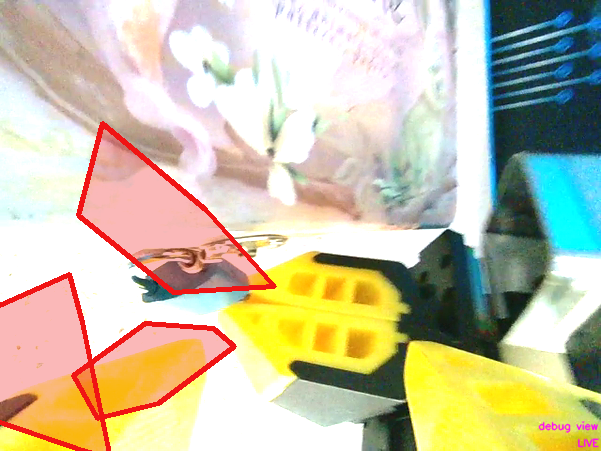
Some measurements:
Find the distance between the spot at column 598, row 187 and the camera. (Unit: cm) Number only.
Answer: 8.7
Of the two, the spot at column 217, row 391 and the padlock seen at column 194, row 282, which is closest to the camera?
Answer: padlock seen at column 194, row 282
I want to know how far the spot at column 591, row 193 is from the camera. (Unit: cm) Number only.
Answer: 8.6
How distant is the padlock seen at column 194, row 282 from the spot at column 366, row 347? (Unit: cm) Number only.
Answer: 6.3
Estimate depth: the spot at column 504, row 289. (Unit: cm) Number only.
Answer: 11.3
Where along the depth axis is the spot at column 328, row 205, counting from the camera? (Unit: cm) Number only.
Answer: 9.0
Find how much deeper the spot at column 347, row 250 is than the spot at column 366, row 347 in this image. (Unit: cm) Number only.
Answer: 12.7
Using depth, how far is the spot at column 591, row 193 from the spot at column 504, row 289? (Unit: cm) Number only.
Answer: 3.9
